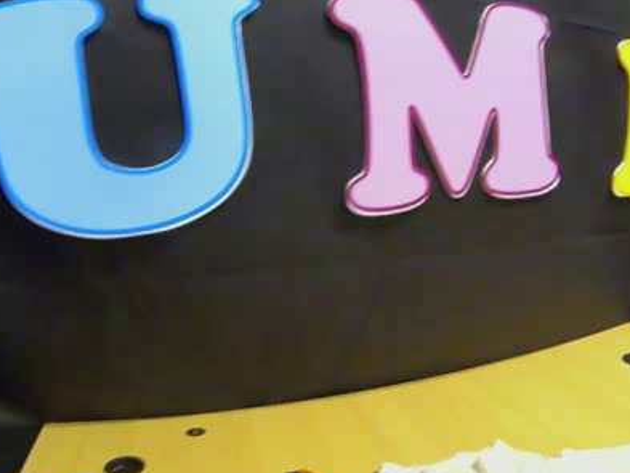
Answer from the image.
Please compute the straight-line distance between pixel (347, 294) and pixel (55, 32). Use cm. The Euclidean distance from pixel (347, 294) to pixel (55, 32) measures 50.2 centimeters.
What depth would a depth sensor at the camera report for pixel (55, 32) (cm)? As far as I can tell, pixel (55, 32) is 45.2 centimeters from the camera.
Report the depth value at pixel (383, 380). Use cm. The photo places pixel (383, 380) at a depth of 74.4 centimeters.
